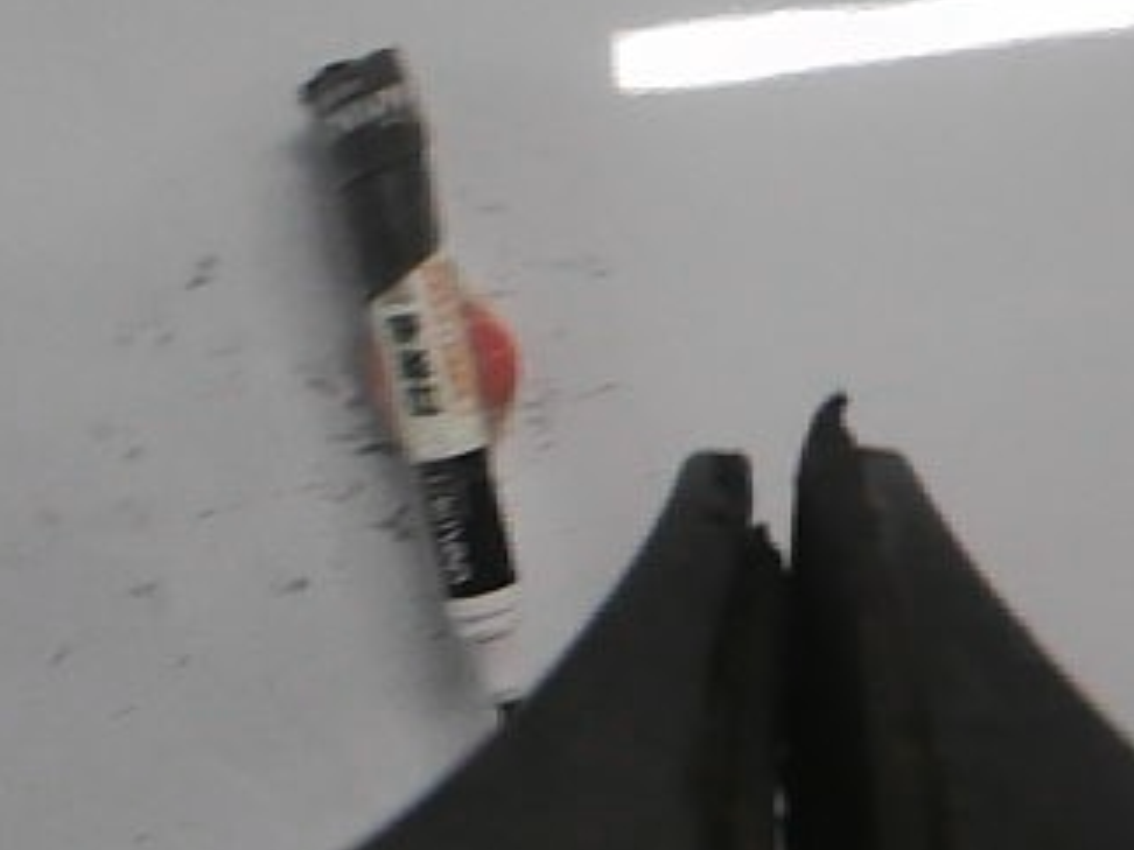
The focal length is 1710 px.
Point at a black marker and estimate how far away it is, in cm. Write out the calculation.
Pixel: (362, 103)
Opposite edges: (350, 62), (510, 631)
Size in pixels = sqrt((510 - 350)^2 + (631 - 62)^2) = 591 px
Actual size ≈ 11.5 cm
Distance from the camera = focal length * actual size / size in pixels = 1710 * 11.5 / 591 = 33.3 cm
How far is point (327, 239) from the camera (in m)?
0.352
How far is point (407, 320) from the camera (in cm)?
33.0
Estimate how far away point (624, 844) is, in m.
0.071
